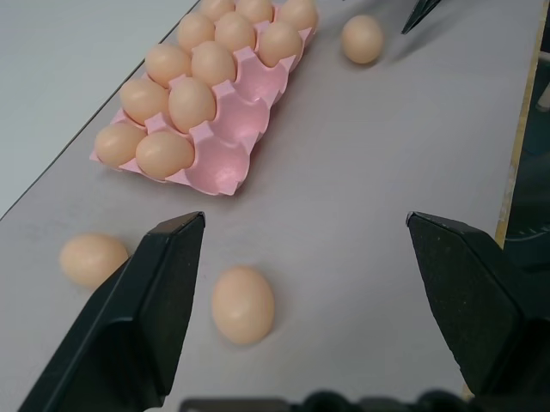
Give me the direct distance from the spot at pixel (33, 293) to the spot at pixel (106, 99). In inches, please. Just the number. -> 7.9
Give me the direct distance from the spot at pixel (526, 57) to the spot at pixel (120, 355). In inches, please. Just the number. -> 14.8
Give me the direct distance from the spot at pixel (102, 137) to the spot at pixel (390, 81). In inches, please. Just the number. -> 9.8
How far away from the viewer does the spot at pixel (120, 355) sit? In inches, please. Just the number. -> 2.4
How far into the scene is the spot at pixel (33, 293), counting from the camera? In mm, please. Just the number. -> 253
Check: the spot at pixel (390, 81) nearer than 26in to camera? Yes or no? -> yes
